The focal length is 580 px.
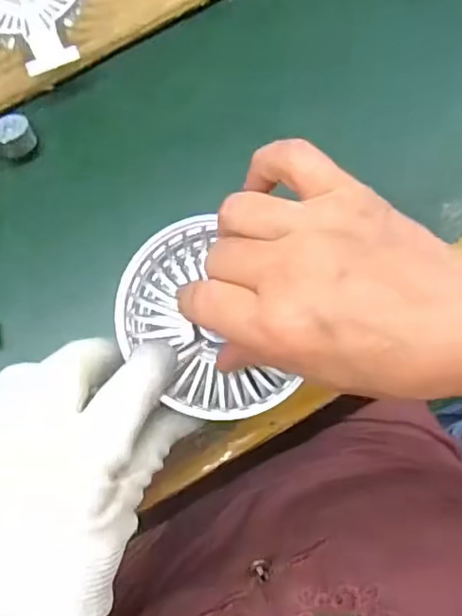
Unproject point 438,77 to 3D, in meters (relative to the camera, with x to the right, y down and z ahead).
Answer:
(0.134, -0.146, 0.388)

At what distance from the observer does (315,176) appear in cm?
21.2

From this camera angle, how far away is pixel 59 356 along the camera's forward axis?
0.222 metres

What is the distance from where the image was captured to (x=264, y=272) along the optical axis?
0.206 m

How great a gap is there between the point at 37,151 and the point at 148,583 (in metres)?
0.281

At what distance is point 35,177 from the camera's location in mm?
369

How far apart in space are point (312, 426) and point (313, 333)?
11.42 inches

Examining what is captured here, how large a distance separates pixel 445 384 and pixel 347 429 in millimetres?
267

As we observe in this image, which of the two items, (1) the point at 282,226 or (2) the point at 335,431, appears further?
(2) the point at 335,431

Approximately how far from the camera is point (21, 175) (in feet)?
1.201

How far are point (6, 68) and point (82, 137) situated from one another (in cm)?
5.6

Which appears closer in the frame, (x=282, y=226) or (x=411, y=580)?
(x=282, y=226)

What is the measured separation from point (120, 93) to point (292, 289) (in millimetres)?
249

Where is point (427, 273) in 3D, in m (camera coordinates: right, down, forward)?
(0.066, -0.011, 0.196)

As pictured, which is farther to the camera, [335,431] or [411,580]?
[335,431]

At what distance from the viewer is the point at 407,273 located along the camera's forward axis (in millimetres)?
196

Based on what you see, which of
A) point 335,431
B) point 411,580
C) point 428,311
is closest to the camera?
point 428,311

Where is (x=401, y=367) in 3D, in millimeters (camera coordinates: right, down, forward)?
(57, 21, 193)

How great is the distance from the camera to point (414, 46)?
393mm

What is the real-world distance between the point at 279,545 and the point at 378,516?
5.7 centimetres

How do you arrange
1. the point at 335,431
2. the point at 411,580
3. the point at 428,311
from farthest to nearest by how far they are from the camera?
1. the point at 335,431
2. the point at 411,580
3. the point at 428,311

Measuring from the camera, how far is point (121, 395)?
0.713 ft

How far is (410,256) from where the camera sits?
0.652 feet
